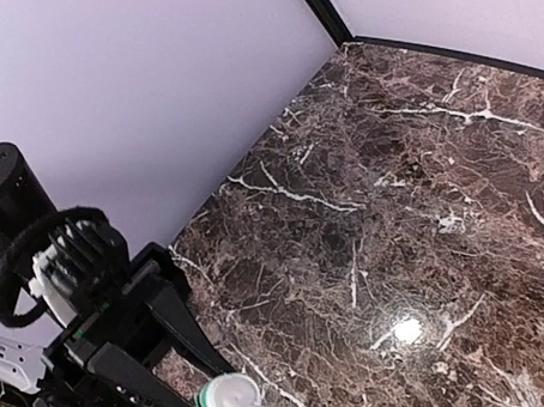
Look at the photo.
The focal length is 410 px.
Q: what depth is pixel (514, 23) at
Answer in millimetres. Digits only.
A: 440
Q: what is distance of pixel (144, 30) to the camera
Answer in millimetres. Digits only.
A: 593
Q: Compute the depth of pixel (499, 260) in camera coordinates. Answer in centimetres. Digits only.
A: 36.9
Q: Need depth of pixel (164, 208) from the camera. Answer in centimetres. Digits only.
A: 72.6
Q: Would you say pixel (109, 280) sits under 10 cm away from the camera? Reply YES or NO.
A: NO
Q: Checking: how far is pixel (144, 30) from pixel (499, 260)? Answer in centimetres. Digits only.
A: 58.7
